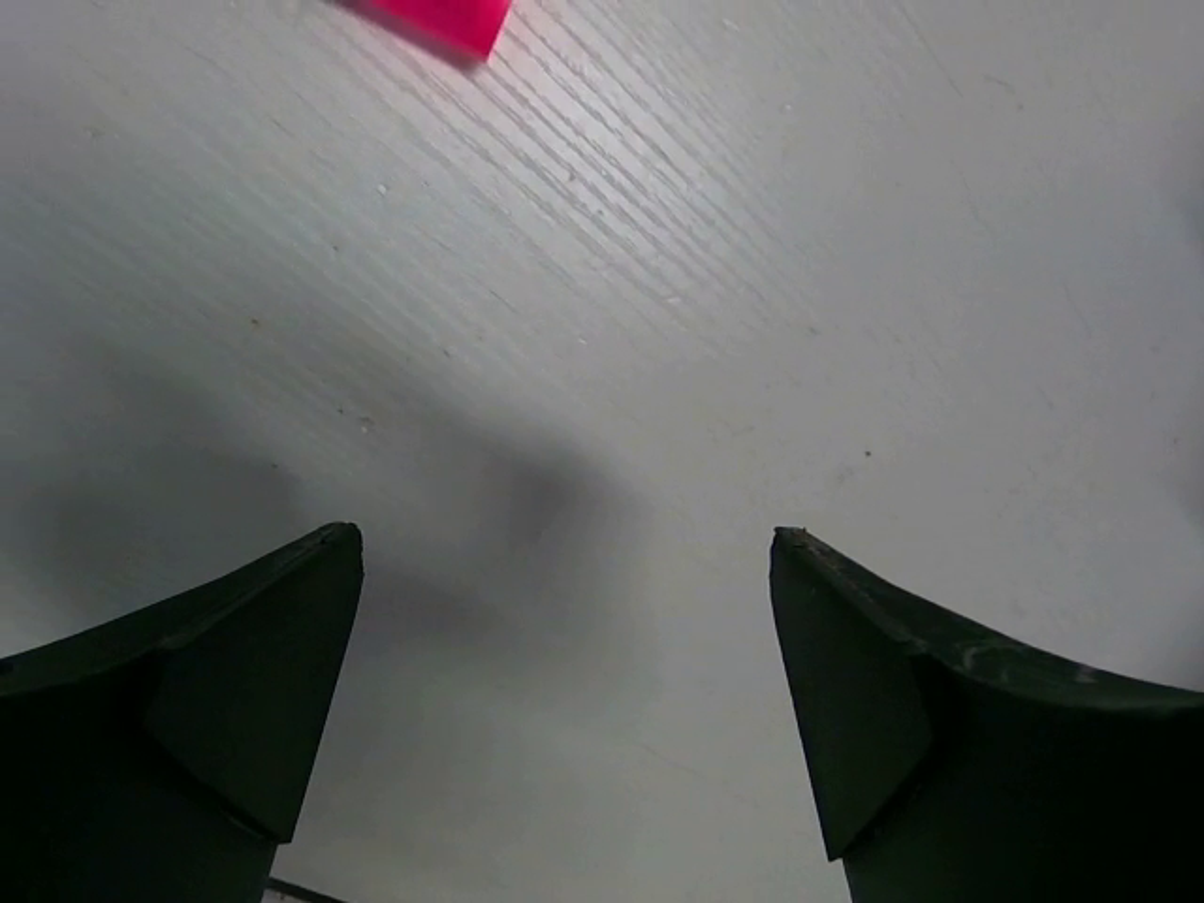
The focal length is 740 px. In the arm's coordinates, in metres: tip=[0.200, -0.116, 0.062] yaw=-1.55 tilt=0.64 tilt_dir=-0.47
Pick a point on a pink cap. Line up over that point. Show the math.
Pink cap: at (461, 32)
Going straight down, the gripper lands at: (503, 462)
Offset right in the picture ≈ -0.008 m
Offset up in the picture ≈ 0.099 m
Picture right, in the arm's axes = (cos(yaw), sin(yaw)) = (cos(-1.55), sin(-1.55)) = (0.021, -1.000)
Picture up, in the arm's axes = (-sin(yaw), cos(yaw)) = (1.000, 0.021)
Move = offset right · picture right + offset up · picture up = -0.008 · (0.021, -1.000) + 0.099 · (1.000, 0.021) = (0.099, 0.010) m
New position = tip + move = (0.200, -0.116) + (0.099, 0.010) = (0.299, -0.106) m
Length of the move = √(0.099² + 0.010²) = 0.100 m
Already lined up (within 0.02 m)? 0.100 ≥ 0.02, so no
